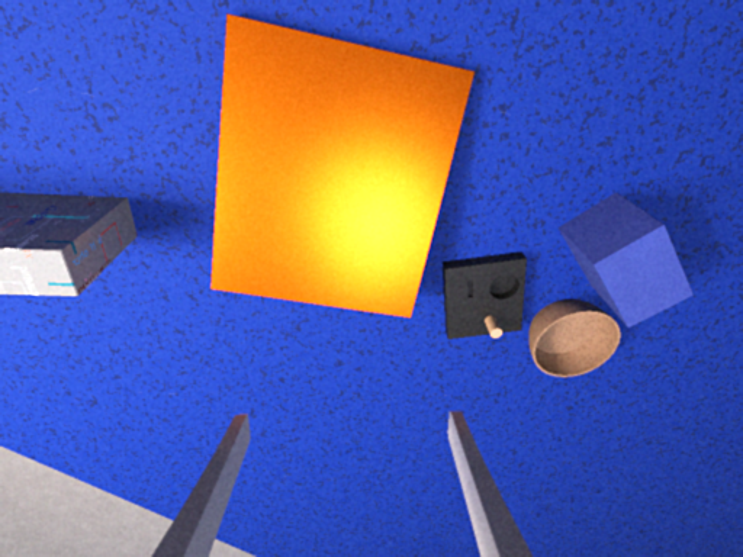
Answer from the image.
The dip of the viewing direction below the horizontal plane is 58 deg.
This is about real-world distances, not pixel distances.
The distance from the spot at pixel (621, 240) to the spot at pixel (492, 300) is 119 millimetres.
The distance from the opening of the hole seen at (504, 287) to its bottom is 9 millimetres.
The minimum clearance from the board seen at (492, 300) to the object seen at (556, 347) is 9 millimetres.
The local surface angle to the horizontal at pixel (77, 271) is 89 deg.
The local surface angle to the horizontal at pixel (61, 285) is 0 deg.
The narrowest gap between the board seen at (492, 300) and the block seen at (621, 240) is 36 millimetres.
